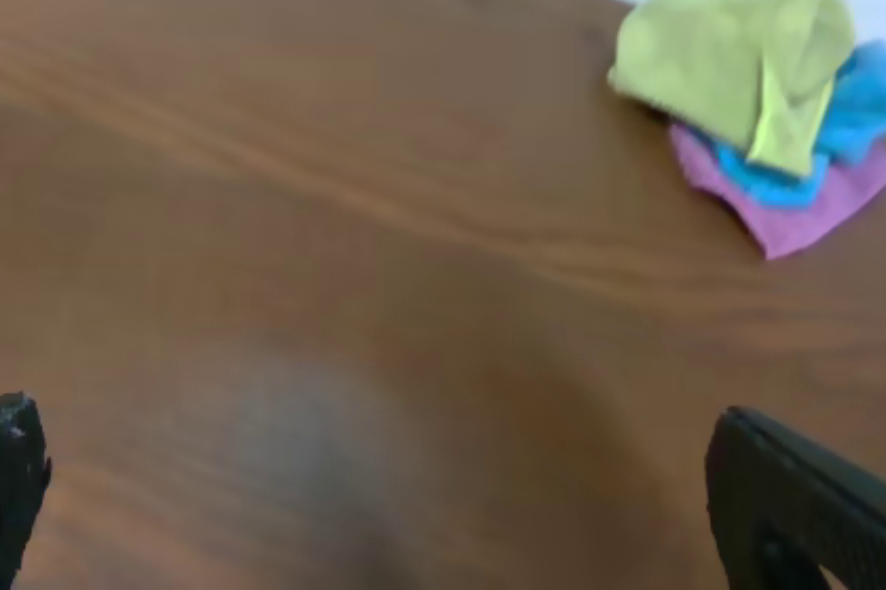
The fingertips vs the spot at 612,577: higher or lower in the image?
In the image, the fingertips appear higher than the spot at 612,577.
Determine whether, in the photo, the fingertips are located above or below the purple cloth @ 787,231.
The fingertips appear below the purple cloth @ 787,231 in the photo.
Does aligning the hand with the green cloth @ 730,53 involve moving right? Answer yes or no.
Yes.
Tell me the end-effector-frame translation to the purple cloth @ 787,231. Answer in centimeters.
It's 25 centimeters right, 11 centimeters down and 29 centimeters forward in the gripper's frame.
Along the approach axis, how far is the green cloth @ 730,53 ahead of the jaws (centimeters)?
Close to 35 centimeters.
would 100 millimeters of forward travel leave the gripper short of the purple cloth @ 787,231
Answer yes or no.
Yes.
